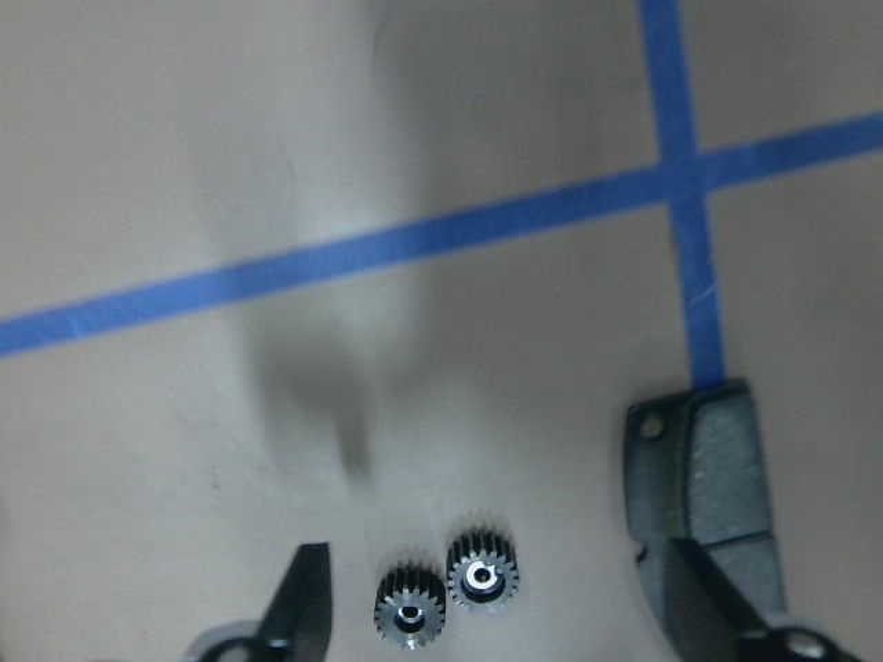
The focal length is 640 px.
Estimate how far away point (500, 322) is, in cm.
18.0
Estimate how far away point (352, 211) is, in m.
0.172
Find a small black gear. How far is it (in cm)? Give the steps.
Location: (409, 606)
Edges: (375, 607), (444, 607)
Apparent size = 444 - 375 = 69 px
Actual size ~ 2.0 cm
Depth = focal length * actual size / apparent size = 640 * 2.0 / 69 = 18.6 cm
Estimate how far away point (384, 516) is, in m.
0.193
